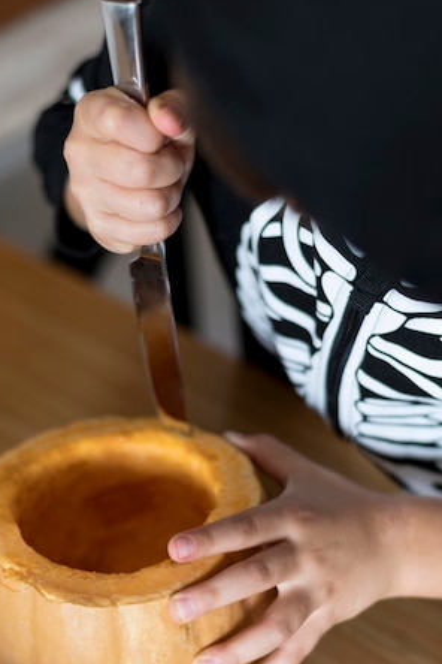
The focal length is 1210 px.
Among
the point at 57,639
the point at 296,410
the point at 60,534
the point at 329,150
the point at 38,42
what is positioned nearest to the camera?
the point at 329,150

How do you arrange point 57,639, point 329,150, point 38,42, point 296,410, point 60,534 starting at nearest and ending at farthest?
point 329,150, point 57,639, point 60,534, point 296,410, point 38,42

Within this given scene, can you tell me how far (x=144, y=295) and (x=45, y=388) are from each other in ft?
0.81

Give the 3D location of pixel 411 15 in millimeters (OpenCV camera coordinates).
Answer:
(58, -97, 374)

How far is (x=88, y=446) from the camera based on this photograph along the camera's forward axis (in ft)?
2.23

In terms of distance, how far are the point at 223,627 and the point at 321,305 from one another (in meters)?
0.22

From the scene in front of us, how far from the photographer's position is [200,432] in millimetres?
692

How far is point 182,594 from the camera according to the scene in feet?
1.89

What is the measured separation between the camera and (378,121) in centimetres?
38

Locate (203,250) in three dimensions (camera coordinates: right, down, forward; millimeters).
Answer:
(-24, -113, 1680)

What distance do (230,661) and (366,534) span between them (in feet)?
0.39

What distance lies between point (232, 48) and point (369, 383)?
1.33 ft

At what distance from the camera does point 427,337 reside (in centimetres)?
70

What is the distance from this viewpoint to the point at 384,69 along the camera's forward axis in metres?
0.38

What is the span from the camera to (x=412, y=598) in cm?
73

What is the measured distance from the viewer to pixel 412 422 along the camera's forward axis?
0.77 m

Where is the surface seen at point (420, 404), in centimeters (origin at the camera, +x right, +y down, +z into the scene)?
(12, 5, 75)

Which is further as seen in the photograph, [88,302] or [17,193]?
[17,193]

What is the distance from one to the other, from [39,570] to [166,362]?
16cm

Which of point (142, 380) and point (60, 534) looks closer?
point (60, 534)

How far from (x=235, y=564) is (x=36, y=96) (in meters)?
0.95

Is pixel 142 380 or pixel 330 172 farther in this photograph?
pixel 142 380

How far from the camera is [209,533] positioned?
1.93 ft
